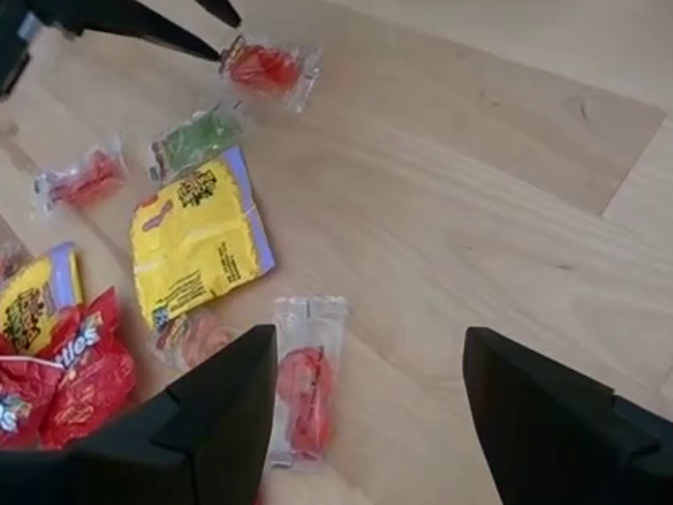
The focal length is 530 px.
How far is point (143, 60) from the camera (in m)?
0.36
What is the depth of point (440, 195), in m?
0.23
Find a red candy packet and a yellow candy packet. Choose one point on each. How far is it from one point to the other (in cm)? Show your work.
Red candy packet: at (21, 377), depth ≈ 28.5 cm
Yellow candy packet: at (201, 250), depth ≈ 26.7 cm
Gap in the image plane ≈ 12.5 cm
Depth gap = 28.5 - 26.7 = 1.8 cm
Distance = √(gap in the image plane² + depth gap²) = √(12.5² + 1.8²) = 12.6 cm
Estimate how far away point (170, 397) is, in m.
0.07
